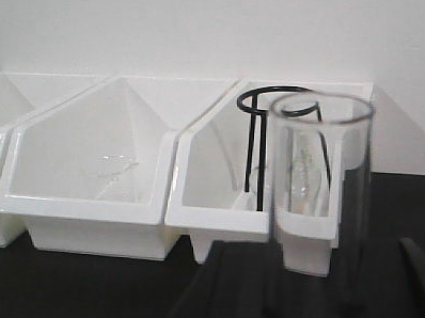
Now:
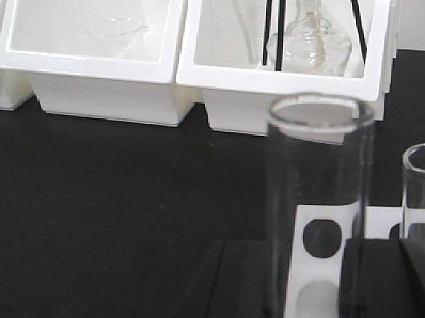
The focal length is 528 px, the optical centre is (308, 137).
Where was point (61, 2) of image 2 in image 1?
[58, 144]
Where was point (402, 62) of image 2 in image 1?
[376, 186]
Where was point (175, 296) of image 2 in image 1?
out of view
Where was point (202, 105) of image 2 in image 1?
[187, 237]
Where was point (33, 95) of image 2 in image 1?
[26, 231]
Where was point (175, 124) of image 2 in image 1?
[162, 258]
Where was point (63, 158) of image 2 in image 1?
[53, 299]
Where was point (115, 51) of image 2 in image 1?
[106, 183]
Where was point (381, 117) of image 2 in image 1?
hidden
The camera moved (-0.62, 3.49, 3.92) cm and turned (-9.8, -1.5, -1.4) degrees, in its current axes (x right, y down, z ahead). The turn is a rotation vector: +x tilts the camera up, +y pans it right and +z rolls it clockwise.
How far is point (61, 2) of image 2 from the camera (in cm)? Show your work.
Match in image 1: (58, 144)
Lens distortion: small
Without the rotation = (58, 144) rotated by (9.8, 1.5, 1.4) degrees = (73, 47)
Parallax in y = 47 − 2 = 45 px
Pixels from centre = 47 − 137 = -90 px
Depth = (focal length × move down − pixels from centre × move ahead) / parallax = (528 × 3.49 − (-90) × 3.92) / 45 = (1842.72 − (-352.8)) / 45 = 2195.52 / 45 = 48.8 cm
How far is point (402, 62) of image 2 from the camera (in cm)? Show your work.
Match in image 1: (376, 186)
Lens distortion: small
Without the rotation = (376, 186) rotated by (9.8, 1.5, 1.4) degrees = (390, 97)
Parallax in y = 97 − 62 = 35 px
Pixels from centre = 97 − 137 = -40 px
Depth = (focal length × move down − pixels from centre × move ahead) / parallax = (528 × 3.49 − (-40) × 3.92) / 35 = (1842.72 − (-156.8)) / 35 = 1999.52 / 35 = 57.1 cm
